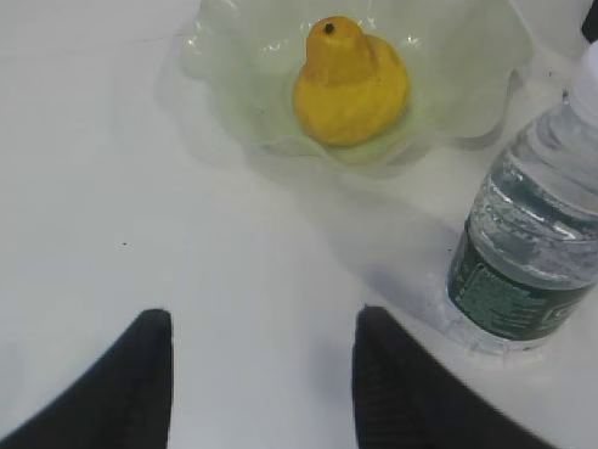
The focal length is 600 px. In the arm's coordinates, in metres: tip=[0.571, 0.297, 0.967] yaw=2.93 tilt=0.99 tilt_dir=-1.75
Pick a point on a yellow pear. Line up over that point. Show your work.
Yellow pear: pixel (350, 85)
Spot straight below the gripper: below the picture
Error right in the picture ≈ 0.049 m
Error up in the picture ≈ 0.216 m
Picture right, in the arm's axes = (cos(yaw), sin(yaw)) = (cos(2.93), sin(2.93)) = (-0.978, 0.210)
Picture up, in the arm's axes = (-sin(yaw), cos(yaw)) = (-0.210, -0.978)
Move = error right × picture right + error up × picture up = 0.049 × (-0.978, 0.210) + 0.216 × (-0.210, -0.978) = (-0.093, -0.201) m
Goal = tip + move = (0.571, 0.297) + (-0.093, -0.201) = (0.478, 0.096) m
Distance to move = √((-0.093)² + (-0.201)²) = 0.221 m
Lined up already (within 0.02 m)? 0.221 ≥ 0.02, so no
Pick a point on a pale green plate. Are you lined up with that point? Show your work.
Pale green plate: pixel (240, 6)
Spot straight below the gripper: below the picture
Error right in the picture ≈ -0.020 m
Error up in the picture ≈ 0.320 m
Picture right, in the arm's axes = (cos(yaw), sin(yaw)) = (cos(2.93), sin(2.93)) = (-0.978, 0.210)
Picture up, in the arm's axes = (-sin(yaw), cos(yaw)) = (-0.210, -0.978)
Move = error right × picture right + error up × picture up = -0.020 × (-0.978, 0.210) + 0.320 × (-0.210, -0.978) = (-0.048, -0.317) m
Goal = tip + move = (0.571, 0.297) + (-0.048, -0.317) = (0.523, -0.020) m
Distance to move = √((-0.048)² + (-0.317)²) = 0.321 m
Lined up (within 0.02 m)? 0.321 ≥ 0.02, so no
